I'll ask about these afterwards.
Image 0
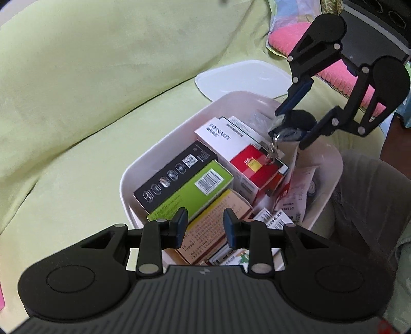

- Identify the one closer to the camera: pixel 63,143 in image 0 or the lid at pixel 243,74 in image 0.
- pixel 63,143 in image 0
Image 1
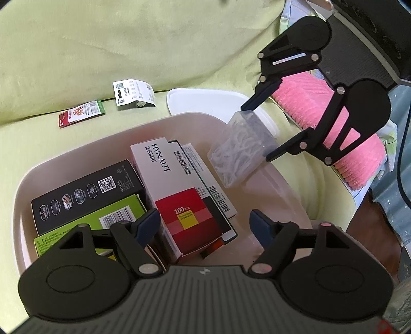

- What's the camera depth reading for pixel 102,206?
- 15.8 cm
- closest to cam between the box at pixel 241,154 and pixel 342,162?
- the box at pixel 241,154
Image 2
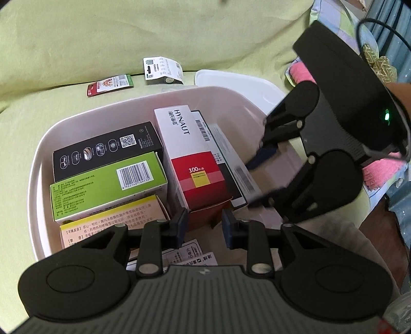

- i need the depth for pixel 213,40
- 43.7 cm
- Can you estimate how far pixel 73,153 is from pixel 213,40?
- 45.1 cm
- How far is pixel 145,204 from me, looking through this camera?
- 16.8 cm
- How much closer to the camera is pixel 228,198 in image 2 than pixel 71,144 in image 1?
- 13.2 cm
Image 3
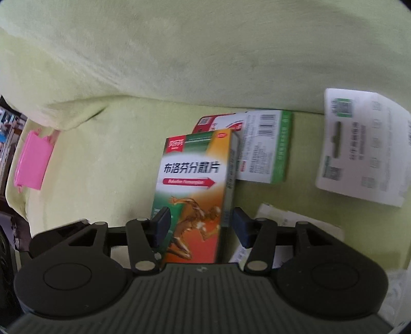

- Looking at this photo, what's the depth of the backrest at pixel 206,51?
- 12.8 cm
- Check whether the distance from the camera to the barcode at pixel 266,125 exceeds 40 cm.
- no
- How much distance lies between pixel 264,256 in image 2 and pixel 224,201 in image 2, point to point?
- 10.9 cm
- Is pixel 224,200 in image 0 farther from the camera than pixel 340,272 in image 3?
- yes
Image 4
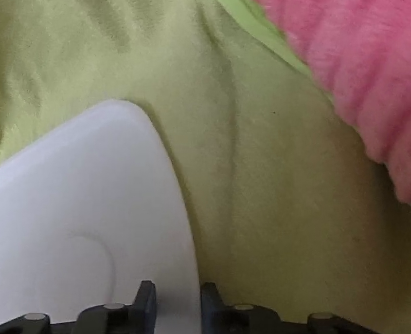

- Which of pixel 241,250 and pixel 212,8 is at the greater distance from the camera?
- pixel 212,8
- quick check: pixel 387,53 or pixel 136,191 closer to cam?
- pixel 387,53
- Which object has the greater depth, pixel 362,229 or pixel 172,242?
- pixel 172,242
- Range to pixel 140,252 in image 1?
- 7.0 cm
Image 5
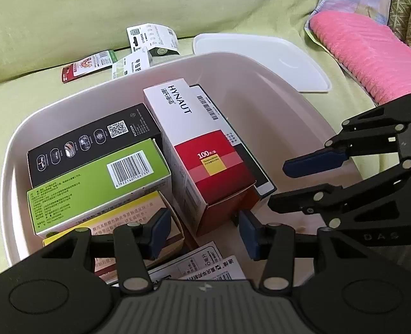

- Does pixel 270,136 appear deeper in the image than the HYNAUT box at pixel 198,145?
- yes
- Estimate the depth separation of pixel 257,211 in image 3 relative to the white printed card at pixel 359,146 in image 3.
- 6.3 cm
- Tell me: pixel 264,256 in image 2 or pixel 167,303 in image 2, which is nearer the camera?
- pixel 167,303 in image 2
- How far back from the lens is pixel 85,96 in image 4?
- 24.9 cm
